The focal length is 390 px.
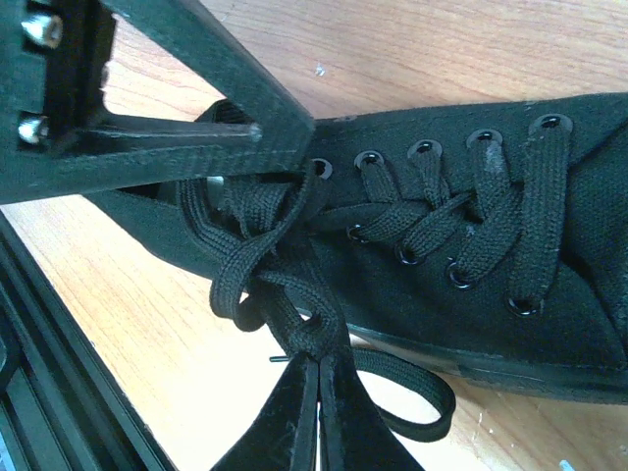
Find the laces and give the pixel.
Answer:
[255,265]

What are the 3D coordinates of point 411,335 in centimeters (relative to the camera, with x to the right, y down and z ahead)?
(3.0, 3.1, 11.8)

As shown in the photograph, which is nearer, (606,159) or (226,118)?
(606,159)

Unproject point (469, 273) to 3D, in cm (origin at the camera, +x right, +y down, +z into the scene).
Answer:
(4.2, 1.0, 10.4)

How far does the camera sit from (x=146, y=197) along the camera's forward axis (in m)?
0.160

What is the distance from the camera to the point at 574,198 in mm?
94

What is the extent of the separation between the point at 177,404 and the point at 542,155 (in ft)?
0.633

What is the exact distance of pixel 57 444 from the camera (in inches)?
9.08

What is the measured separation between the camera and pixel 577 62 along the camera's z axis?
14.0 centimetres

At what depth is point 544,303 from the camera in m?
0.095

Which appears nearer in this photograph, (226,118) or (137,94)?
(226,118)

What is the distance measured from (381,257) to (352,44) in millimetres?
124

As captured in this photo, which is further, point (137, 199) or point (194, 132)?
point (137, 199)

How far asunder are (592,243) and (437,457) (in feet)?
0.299

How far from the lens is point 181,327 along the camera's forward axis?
0.204 m

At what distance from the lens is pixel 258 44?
22.1 centimetres

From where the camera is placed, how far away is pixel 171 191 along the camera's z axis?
159 millimetres

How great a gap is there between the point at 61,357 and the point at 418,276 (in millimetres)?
247
